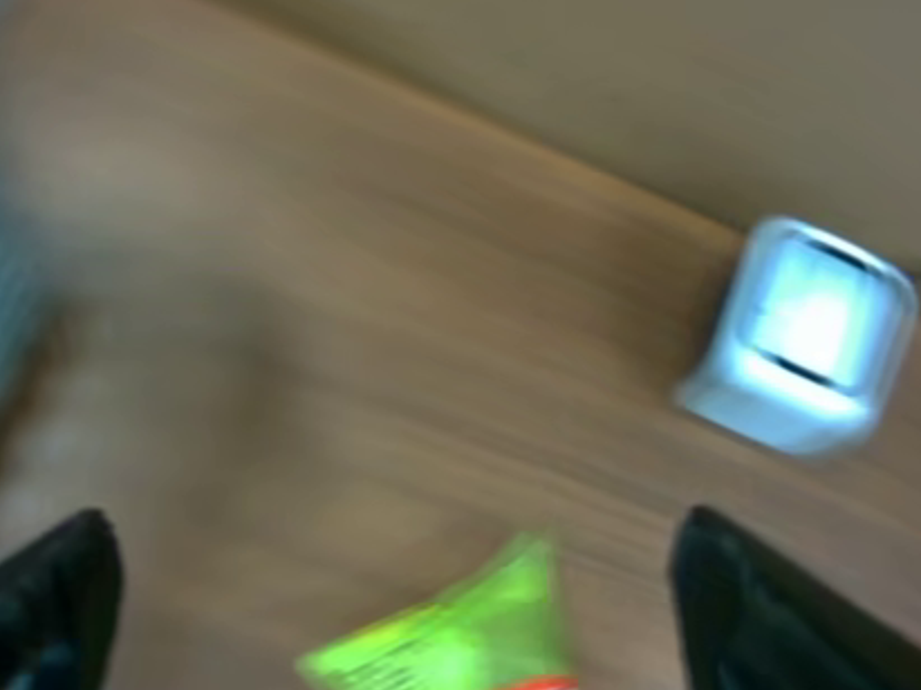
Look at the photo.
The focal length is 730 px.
How far apart sideways are the gripper tips and the gummy-candy bag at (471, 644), and in what direction?
Answer:
right by 0.037 metres
In the gripper's own coordinates, how far up or down is the gummy-candy bag from its approach axis?
Answer:
down by 0.254 metres
what's the forward distance to the gummy-candy bag from the fingertips along the gripper's axis
Answer:
0.183 metres
